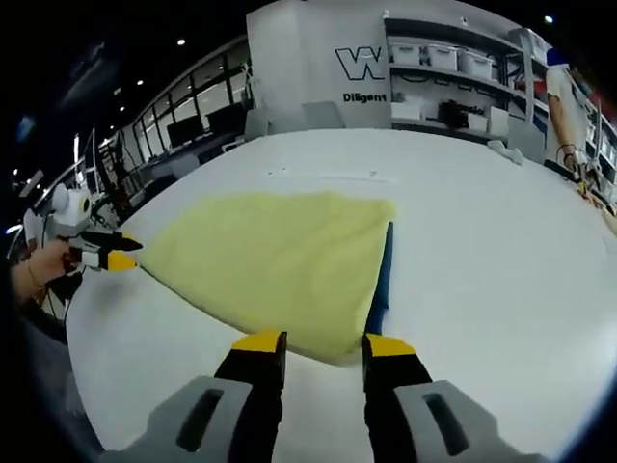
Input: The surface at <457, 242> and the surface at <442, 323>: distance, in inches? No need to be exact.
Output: about 4 in
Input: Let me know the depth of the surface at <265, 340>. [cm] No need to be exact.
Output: about 9 cm
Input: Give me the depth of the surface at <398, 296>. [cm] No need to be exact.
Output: about 16 cm
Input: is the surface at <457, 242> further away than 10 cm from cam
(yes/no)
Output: yes
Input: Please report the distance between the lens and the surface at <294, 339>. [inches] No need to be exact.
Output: about 5 in
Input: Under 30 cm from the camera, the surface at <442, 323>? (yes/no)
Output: yes
